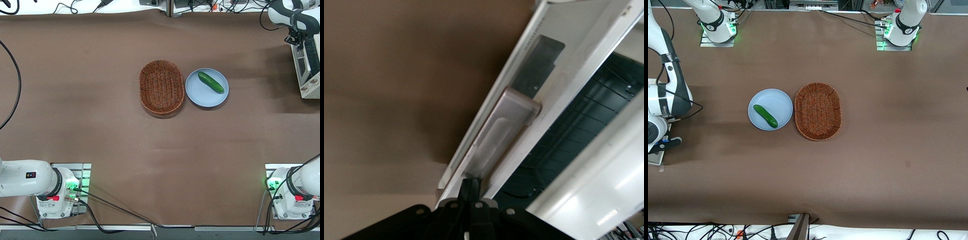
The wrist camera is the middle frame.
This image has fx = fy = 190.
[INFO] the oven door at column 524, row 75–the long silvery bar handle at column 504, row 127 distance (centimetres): 13.3
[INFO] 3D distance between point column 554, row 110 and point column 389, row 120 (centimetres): 25.1
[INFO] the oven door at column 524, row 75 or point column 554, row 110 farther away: oven door at column 524, row 75
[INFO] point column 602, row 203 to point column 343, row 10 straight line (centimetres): 33.4
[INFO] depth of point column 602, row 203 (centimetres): 19.7
